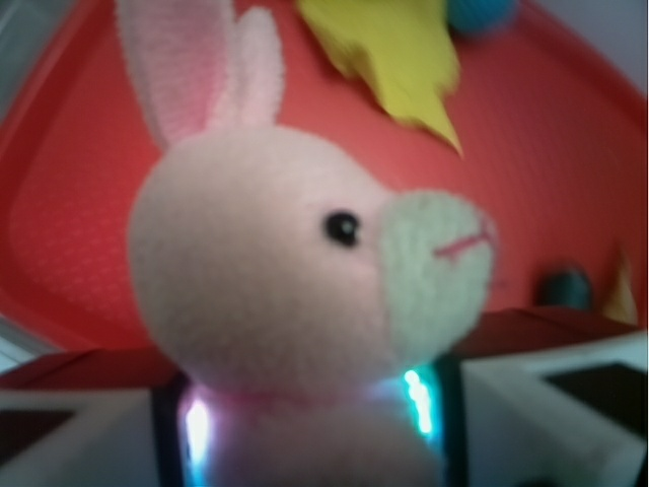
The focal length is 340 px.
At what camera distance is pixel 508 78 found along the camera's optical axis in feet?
0.677

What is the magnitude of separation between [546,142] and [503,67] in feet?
0.184

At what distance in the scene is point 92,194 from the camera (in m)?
0.175

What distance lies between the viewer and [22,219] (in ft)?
0.553

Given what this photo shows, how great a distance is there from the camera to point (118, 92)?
0.179 m

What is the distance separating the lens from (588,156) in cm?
21.2

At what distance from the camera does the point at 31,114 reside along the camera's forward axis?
0.161 m

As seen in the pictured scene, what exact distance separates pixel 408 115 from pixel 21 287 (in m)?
0.234

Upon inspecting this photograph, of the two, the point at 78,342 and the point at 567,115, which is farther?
the point at 567,115

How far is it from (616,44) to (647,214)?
12.4 centimetres

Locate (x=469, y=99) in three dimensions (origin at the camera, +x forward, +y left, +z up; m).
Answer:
(0.203, -0.100, 0.093)

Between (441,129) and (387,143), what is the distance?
0.114 feet

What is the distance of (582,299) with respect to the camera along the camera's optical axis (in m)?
0.189

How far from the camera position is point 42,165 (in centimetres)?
17.1

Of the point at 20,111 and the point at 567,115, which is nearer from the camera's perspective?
the point at 20,111

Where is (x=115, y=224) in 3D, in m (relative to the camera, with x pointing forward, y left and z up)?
(0.175, 0.103, 0.013)

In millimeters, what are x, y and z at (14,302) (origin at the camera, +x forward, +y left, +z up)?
(158, 150, -28)

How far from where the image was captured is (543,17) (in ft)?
0.653

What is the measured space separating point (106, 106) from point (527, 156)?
255mm

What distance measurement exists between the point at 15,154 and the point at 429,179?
22.9 centimetres
